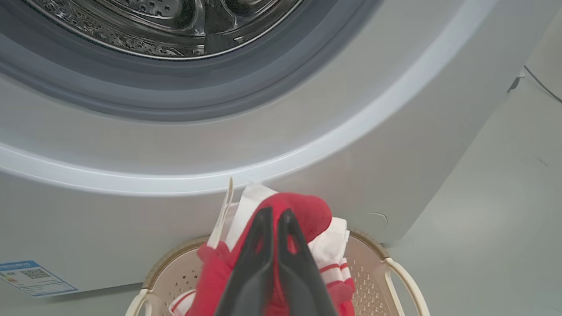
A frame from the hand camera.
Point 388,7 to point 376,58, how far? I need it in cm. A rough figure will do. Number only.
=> 4
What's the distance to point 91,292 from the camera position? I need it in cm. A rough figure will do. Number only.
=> 40
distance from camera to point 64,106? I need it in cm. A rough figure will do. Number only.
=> 22
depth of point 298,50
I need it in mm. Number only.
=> 218
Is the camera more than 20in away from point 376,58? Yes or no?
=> No.
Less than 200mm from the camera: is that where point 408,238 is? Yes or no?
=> No.
